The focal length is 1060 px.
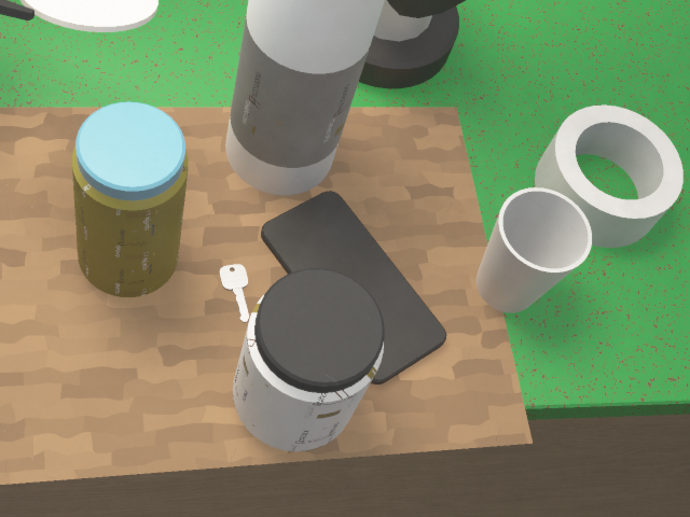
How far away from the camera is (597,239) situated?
0.865 m

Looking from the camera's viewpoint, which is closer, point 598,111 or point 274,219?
point 274,219

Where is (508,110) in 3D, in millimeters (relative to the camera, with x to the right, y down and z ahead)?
(143, -130, 925)

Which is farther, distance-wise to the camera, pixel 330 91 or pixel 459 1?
pixel 459 1

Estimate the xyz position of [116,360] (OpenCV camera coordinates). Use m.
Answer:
(-0.161, 0.072, 0.746)

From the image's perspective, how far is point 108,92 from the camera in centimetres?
85.4

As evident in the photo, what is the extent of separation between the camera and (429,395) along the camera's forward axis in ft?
2.556

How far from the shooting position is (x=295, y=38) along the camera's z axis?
2.219 ft

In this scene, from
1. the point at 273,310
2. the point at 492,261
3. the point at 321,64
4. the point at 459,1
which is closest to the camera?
the point at 273,310

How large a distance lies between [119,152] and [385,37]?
31.6 cm

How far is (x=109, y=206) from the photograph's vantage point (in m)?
0.657

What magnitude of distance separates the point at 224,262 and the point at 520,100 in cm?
31.4

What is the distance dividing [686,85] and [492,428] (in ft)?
1.339

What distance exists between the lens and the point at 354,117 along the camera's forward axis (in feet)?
2.914

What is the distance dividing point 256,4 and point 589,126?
1.062ft

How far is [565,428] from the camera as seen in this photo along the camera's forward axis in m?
1.613

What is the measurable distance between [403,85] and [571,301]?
233 millimetres

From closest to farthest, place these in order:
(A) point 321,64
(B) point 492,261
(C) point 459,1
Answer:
(A) point 321,64, (B) point 492,261, (C) point 459,1

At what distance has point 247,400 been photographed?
70.1 cm

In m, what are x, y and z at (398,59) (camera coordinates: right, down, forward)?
(0.045, -0.166, 0.883)

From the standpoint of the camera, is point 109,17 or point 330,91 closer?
point 109,17

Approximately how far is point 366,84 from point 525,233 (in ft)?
0.657

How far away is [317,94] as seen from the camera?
725 millimetres
